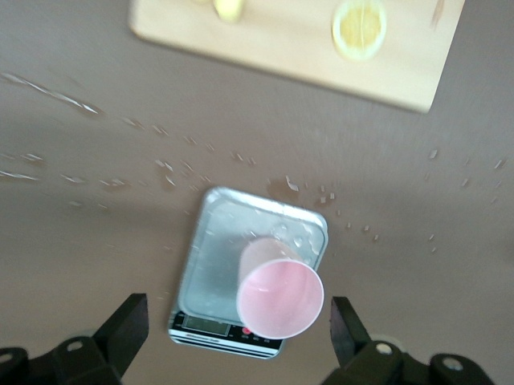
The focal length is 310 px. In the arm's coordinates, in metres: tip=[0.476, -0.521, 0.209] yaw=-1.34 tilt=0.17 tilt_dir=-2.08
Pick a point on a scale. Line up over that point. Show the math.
Scale: pixel (234, 218)
Going straight down, the gripper lands at: (229, 222)
Error right in the image ≈ 0.007 m
Error up in the image ≈ 0.003 m
Image right, in the arm's axes = (cos(yaw), sin(yaw)) = (cos(-1.34), sin(-1.34)) = (0.229, -0.973)
Image up, in the arm's axes = (-sin(yaw), cos(yaw)) = (0.973, 0.229)
Move = error right × image right + error up × image up = 0.007 × (0.229, -0.973) + 0.003 × (0.973, 0.229) = (0.005, -0.006) m
Goal = tip + move = (0.476, -0.521) + (0.005, -0.006) = (0.481, -0.527) m
Distance to move = √(0.005² + (-0.006)²) = 0.008 m
Lined up before moving (within 0.02 m)? 0.008 < 0.02, so yes
